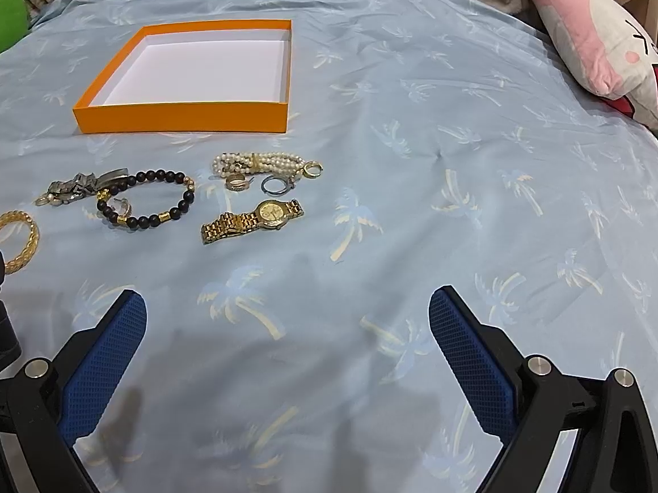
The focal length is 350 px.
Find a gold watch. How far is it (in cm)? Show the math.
Position in the image: (272, 212)
Opposite edges: (201, 229), (302, 208)
Size in the image = sqrt((302 - 201)^2 + (229 - 208)^2) = 103 px
Physical size: about 7.0 cm
Distance from the camera = focal length * physical size / size in the image = 350 * 7.0 / 103 = 23.8 cm
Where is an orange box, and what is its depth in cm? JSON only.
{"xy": [215, 75], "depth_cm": 37.4}
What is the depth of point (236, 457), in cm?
13.6
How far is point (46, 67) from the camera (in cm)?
41.8
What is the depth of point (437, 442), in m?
0.138
